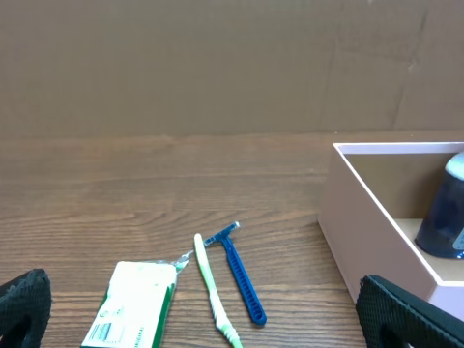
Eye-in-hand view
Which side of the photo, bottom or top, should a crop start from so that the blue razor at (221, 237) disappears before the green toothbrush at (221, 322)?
top

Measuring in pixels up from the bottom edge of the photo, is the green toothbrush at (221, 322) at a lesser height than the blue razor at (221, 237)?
yes

